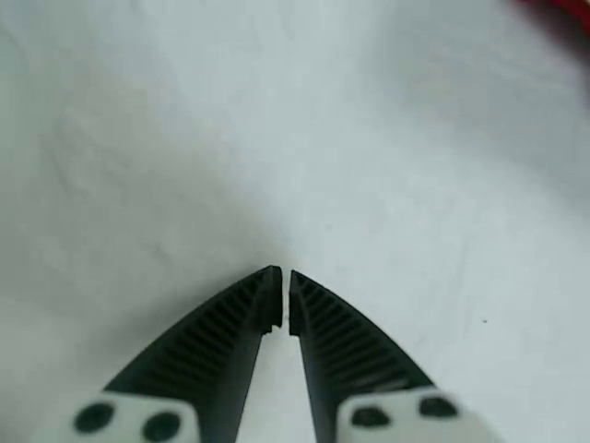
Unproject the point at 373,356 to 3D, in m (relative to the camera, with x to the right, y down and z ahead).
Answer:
(0.015, 0.030, 0.091)

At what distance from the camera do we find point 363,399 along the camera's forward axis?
0.253ft

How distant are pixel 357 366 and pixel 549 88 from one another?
4.59 inches

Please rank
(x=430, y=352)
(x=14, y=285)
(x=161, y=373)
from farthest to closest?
1. (x=430, y=352)
2. (x=14, y=285)
3. (x=161, y=373)

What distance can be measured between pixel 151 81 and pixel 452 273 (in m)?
0.111

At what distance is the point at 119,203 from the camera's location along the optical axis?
0.397 feet

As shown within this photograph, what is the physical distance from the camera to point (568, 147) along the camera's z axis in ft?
0.468

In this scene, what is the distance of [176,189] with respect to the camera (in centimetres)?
12.3

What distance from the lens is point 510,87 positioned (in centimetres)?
13.8

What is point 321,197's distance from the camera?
5.13 inches

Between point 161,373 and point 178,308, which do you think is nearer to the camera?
point 161,373

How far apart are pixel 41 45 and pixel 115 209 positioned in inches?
1.96

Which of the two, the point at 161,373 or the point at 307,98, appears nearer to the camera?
the point at 161,373

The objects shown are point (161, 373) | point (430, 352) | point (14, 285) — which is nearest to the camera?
point (161, 373)

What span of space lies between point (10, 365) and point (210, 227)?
0.225ft

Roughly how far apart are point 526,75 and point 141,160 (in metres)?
0.127

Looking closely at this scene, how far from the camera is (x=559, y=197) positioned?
143 mm

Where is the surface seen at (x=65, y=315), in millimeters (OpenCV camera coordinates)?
(-69, 27, 120)

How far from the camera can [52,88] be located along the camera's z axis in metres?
0.117

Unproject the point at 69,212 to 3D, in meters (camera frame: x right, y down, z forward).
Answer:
(-0.067, -0.003, 0.119)

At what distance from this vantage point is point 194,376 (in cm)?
8.6
